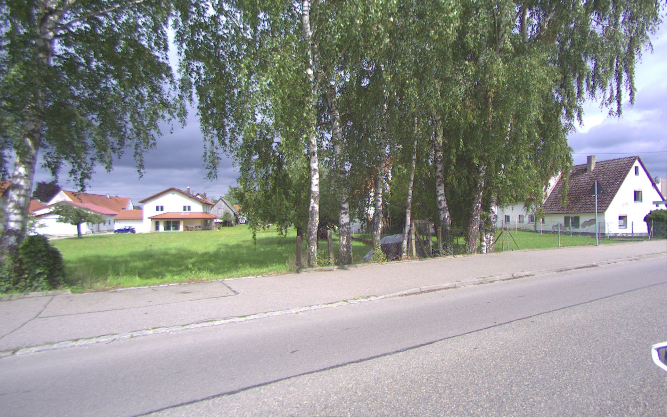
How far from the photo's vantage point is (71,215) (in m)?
42.3

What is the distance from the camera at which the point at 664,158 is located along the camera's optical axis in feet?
66.7

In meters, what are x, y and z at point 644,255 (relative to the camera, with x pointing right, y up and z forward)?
(10.96, -1.50, 12.17)

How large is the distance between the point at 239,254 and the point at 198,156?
35.5 ft

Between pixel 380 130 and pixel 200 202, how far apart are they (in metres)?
70.8

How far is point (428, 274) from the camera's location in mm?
7905

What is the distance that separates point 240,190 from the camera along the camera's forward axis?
519 inches

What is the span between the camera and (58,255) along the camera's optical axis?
6536mm

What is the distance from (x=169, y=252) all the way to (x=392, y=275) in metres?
19.3

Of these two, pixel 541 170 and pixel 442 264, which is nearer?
pixel 442 264

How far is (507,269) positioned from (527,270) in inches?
27.5

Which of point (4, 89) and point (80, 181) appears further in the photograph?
point (80, 181)

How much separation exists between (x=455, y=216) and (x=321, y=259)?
6645mm

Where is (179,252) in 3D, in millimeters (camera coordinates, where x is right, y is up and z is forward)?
(-9868, -2538, 21604)

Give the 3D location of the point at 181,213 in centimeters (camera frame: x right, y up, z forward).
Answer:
(-3107, -48, 6854)

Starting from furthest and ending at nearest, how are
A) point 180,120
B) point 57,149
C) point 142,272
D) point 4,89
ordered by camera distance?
point 142,272 → point 180,120 → point 57,149 → point 4,89

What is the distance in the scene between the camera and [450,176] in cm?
977

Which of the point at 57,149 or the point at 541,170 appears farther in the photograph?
the point at 541,170

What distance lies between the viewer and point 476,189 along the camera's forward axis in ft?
38.1

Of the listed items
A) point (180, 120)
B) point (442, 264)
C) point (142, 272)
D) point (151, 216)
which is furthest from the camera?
point (151, 216)

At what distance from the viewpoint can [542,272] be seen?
855 cm

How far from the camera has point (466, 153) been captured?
10.6 m

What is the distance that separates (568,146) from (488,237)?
5.87 m
